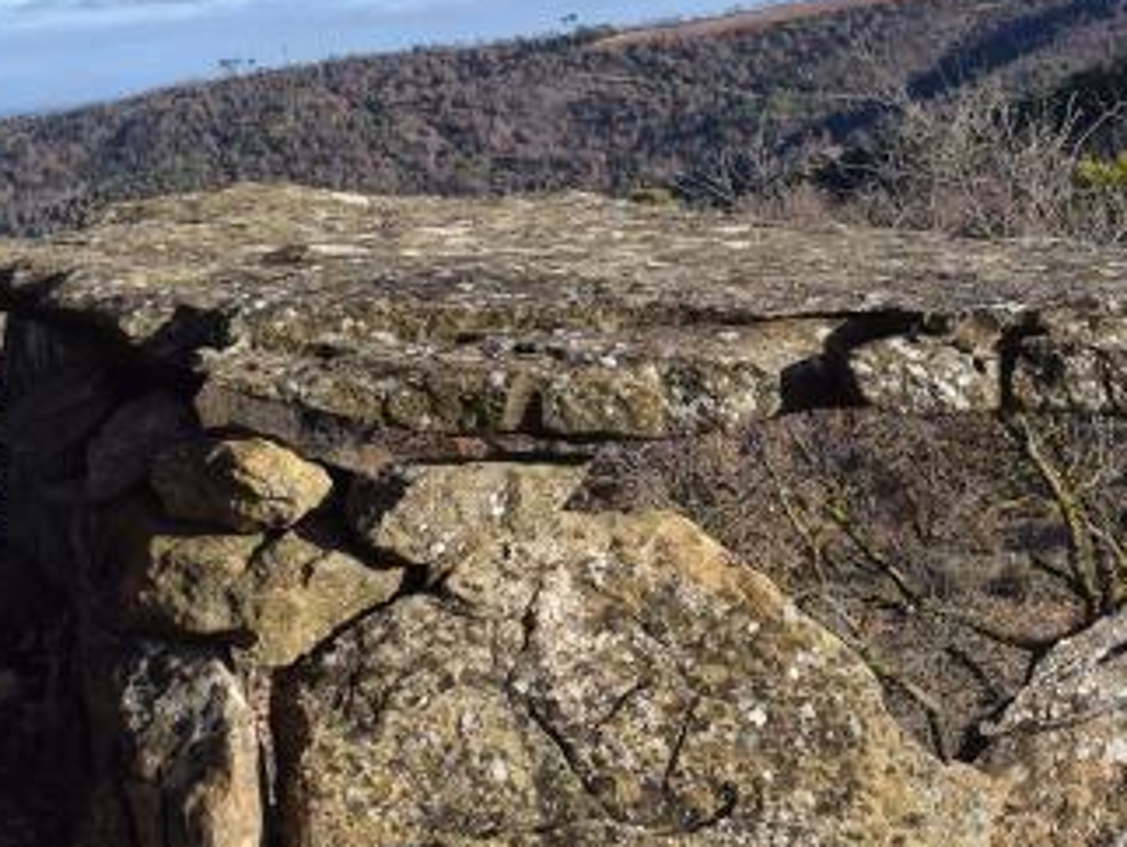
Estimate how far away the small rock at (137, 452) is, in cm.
609.0
